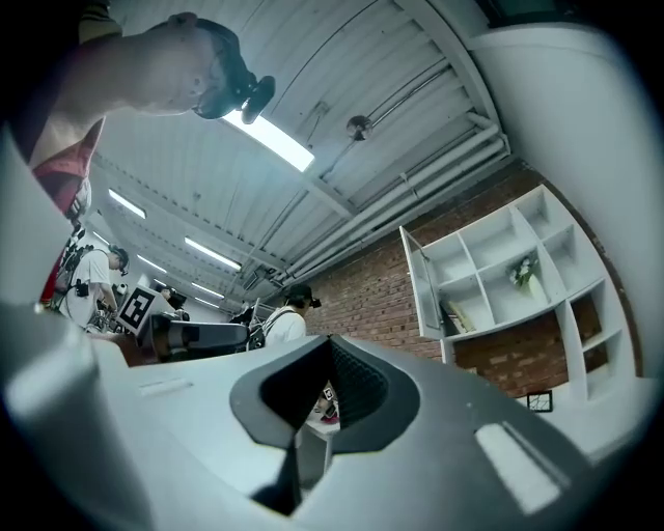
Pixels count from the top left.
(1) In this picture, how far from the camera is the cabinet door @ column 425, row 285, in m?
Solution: 0.80m, roughly.
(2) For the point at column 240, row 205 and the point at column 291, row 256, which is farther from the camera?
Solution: The point at column 291, row 256 is further.
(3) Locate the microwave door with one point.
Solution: I don't see any microwave door in this image.
